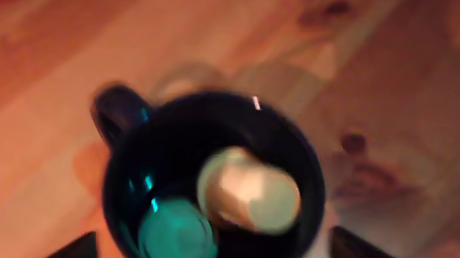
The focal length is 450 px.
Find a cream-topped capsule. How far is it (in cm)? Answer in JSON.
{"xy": [251, 192], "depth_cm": 18.0}
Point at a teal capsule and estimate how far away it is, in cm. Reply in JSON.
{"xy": [178, 242], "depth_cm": 20.2}
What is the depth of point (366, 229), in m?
0.257
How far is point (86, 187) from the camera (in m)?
0.262
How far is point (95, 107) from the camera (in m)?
0.202
